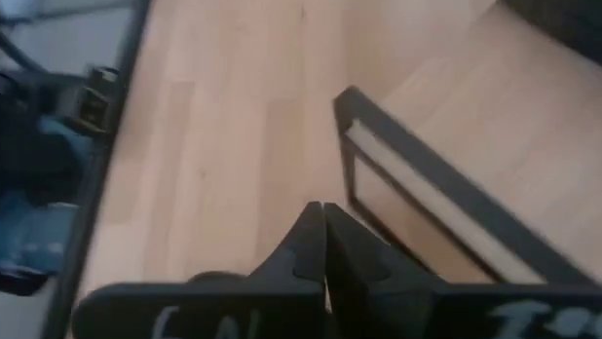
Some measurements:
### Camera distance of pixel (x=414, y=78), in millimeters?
165 millimeters, roughly.

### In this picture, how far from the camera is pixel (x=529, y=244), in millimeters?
Maybe 102 millimeters.

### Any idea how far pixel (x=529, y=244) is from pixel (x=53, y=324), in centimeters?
Roughly 40 centimeters.

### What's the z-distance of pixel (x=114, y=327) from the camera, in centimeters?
Looks like 3 centimeters.

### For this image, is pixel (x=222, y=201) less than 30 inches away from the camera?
yes

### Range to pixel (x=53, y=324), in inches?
Maybe 12 inches.

